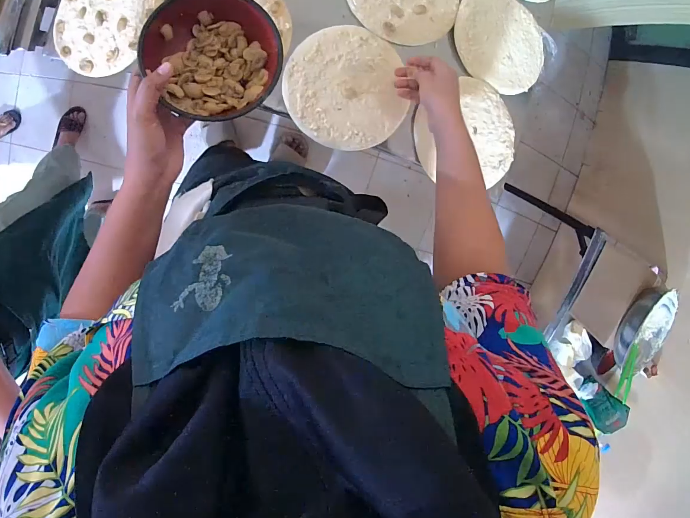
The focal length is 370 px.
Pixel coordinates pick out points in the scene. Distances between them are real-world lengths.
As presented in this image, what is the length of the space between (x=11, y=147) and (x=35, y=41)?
1006mm

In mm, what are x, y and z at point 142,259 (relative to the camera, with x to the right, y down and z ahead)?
(-200, 2, 322)

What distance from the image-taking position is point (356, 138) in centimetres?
55.0

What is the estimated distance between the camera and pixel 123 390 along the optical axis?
0.16 m

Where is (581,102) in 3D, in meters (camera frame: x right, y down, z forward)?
(1.148, -0.693, 1.333)

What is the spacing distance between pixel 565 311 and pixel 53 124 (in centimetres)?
183.0

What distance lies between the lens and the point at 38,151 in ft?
3.33

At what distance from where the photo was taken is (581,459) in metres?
0.15

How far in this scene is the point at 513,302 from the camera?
30.6 cm

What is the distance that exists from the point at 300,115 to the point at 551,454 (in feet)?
1.71

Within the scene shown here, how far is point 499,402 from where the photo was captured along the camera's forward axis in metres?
0.18

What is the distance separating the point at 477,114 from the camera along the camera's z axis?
1.859 feet

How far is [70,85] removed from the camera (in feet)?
3.12

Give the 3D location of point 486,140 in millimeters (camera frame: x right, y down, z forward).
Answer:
(255, -201, 583)

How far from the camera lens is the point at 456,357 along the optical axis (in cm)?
21.1

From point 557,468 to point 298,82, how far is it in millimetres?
552

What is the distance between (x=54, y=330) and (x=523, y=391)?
393mm
